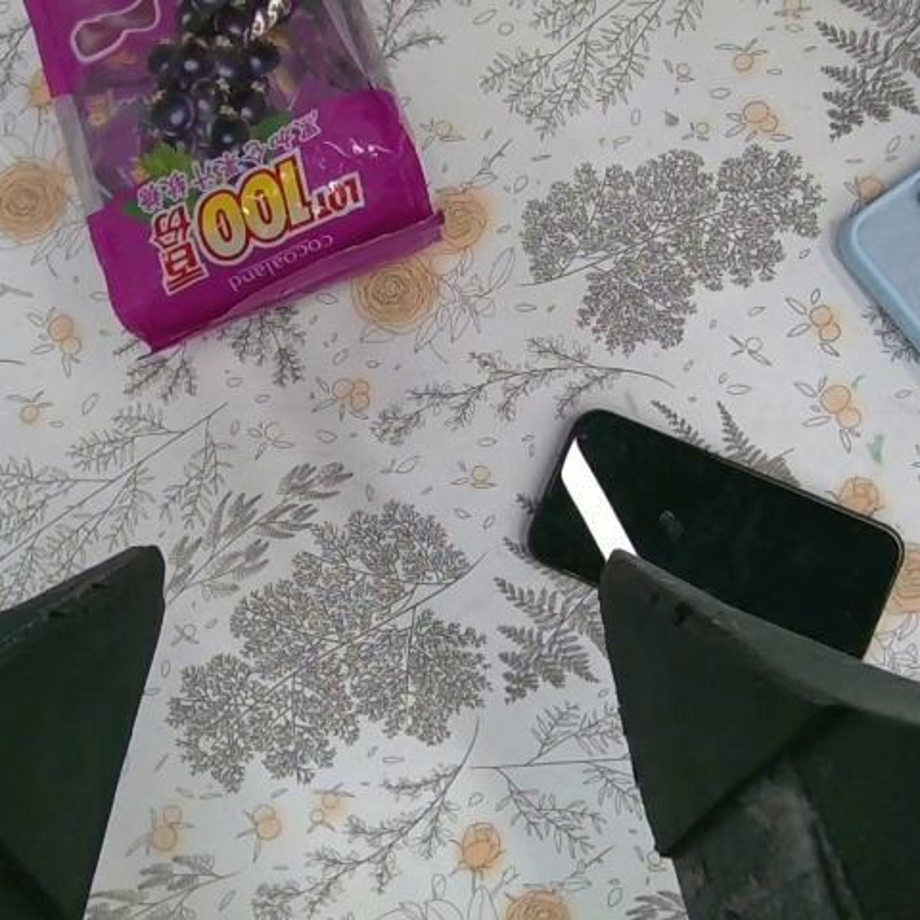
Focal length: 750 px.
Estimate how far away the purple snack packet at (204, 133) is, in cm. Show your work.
Physical size: about 12.3 cm
Opposite edges: (77, 181), (381, 68)
Apparent size = sqrt((381 - 77)^2 + (181 - 68)^2) = 324 px
Distance = focal length * physical size / apparent size = 750 * 12.3 / 324 = 28.5 cm
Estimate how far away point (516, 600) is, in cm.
32.5
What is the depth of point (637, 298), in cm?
32.9
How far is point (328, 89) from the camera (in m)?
0.27
